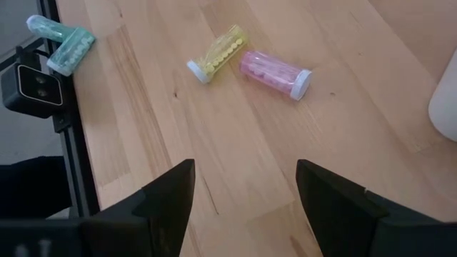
**To avoid crossing, the arm entering from the image's right edge should take which object, the yellow bottle at pixel (x=205, y=65) or the small purple plastic white-capped bottle at pixel (x=286, y=78)? Return JSON.**
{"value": "the small purple plastic white-capped bottle"}

**If the aim is to nudge the small purple plastic white-capped bottle at pixel (x=286, y=78) so it ends up nearer the yellow bottle at pixel (x=205, y=65), should the gripper contact the small purple plastic white-capped bottle at pixel (x=286, y=78) on its left or right side from the camera's perspective? Return JSON.**
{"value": "right"}

